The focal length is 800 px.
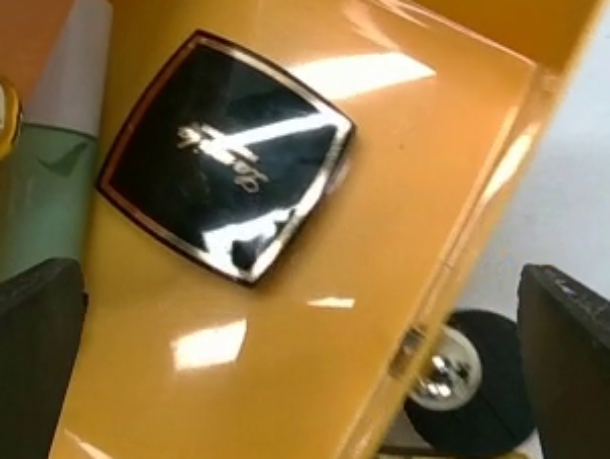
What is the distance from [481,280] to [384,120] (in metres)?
0.123

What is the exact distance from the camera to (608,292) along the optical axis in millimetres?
353

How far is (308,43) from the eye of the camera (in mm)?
267

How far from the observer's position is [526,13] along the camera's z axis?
0.230m

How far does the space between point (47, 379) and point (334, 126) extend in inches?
5.46

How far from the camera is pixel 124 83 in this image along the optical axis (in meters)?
0.267

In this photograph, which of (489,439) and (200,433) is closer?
(200,433)

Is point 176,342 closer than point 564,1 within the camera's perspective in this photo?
No

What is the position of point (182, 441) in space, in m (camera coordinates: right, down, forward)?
(-0.040, 0.069, 0.264)

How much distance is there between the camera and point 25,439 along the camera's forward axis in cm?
12.6

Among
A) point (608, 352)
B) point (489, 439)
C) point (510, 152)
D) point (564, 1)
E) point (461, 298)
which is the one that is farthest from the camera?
point (461, 298)

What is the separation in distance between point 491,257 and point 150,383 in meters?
0.167

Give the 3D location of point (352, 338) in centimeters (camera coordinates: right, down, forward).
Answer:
(1.6, 3.5, 26.1)

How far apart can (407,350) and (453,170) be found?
62 millimetres

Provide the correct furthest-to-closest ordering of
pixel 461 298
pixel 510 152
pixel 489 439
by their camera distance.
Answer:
pixel 461 298 > pixel 489 439 > pixel 510 152

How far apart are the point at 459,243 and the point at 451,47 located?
0.217 feet

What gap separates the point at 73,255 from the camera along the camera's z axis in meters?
0.256

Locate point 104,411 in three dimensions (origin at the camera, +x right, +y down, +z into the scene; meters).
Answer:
(-0.067, 0.060, 0.268)

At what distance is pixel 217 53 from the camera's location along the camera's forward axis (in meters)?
0.254

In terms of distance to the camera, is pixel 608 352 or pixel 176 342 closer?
pixel 608 352

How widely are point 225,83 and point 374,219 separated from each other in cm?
6.6

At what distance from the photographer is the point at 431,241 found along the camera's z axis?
0.856 ft

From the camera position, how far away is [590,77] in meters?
0.358
